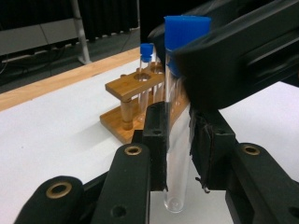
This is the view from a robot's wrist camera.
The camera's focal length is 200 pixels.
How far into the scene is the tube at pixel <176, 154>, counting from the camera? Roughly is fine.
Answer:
approximately 8 cm
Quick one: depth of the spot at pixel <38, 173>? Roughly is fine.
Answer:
approximately 25 cm
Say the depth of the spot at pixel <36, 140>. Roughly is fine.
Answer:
approximately 30 cm
